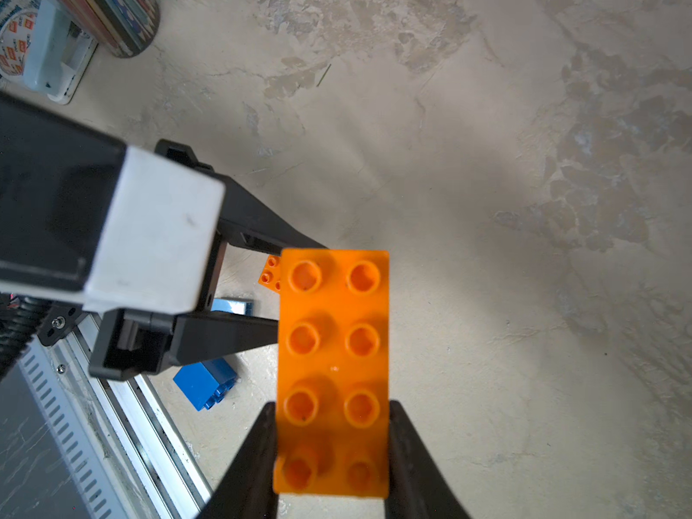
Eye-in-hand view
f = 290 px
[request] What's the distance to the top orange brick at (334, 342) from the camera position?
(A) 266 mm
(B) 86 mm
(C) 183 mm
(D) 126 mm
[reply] B
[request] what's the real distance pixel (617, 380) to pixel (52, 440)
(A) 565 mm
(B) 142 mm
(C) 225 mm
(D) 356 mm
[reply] A
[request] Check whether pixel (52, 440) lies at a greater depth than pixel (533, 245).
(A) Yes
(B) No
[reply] A
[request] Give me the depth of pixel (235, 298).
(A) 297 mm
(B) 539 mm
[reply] A
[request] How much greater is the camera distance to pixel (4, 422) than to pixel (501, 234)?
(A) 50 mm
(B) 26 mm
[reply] A
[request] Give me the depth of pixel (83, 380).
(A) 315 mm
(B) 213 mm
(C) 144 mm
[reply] A
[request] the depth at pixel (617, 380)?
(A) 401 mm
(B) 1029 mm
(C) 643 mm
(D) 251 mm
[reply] D
